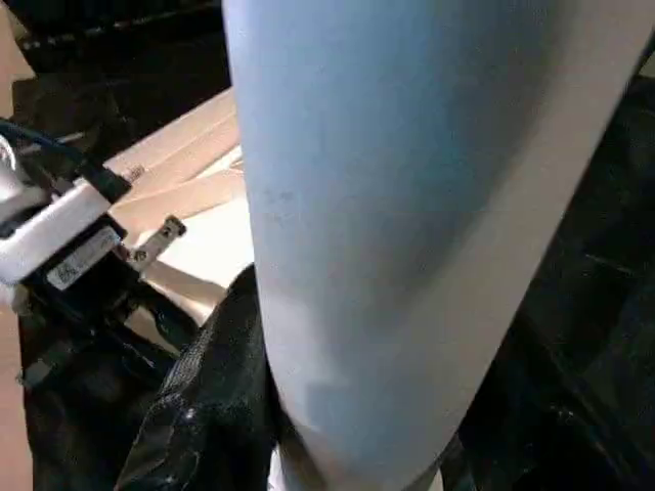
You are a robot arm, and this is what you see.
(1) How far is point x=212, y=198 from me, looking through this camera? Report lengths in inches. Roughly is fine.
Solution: 14in
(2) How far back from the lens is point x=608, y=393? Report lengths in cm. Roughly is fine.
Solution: 20cm
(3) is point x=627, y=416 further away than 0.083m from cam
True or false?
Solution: True
